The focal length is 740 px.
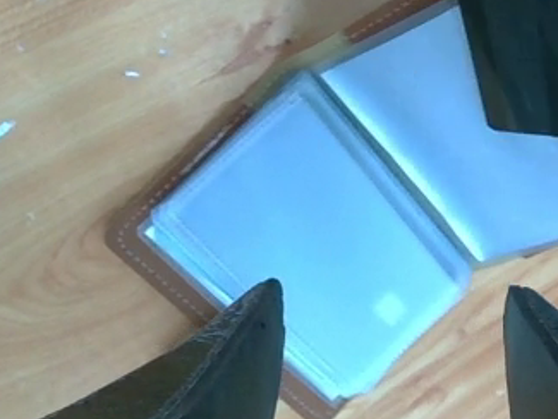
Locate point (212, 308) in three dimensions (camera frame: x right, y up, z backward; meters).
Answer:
(-0.020, -0.031, -0.236)

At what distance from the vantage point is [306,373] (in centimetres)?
24.7

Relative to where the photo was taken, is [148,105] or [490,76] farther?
[148,105]

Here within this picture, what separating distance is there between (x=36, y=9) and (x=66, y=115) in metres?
0.029

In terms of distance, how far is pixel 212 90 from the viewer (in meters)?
0.227

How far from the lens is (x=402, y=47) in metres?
0.237

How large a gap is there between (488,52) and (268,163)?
2.91 inches

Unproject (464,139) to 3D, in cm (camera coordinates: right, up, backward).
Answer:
(6.4, 2.4, -25.0)

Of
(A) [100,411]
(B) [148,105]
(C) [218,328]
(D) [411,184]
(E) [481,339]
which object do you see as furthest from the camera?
(E) [481,339]

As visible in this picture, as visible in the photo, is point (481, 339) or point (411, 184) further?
point (481, 339)

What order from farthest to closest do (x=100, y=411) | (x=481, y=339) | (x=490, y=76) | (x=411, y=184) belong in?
(x=481, y=339) → (x=411, y=184) → (x=490, y=76) → (x=100, y=411)

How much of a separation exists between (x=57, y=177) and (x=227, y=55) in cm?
5.9

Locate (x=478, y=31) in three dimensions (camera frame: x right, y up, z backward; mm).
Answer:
(50, 45, -182)

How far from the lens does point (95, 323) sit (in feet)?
0.760

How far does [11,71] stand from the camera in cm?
21.0

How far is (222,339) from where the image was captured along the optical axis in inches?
4.41

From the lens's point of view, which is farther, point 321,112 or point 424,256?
point 424,256

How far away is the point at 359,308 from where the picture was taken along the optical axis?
246 millimetres

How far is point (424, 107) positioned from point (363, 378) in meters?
0.094

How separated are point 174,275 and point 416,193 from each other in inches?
3.24

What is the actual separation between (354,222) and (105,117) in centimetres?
8.1

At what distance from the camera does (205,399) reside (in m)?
0.091

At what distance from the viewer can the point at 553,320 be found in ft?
0.376
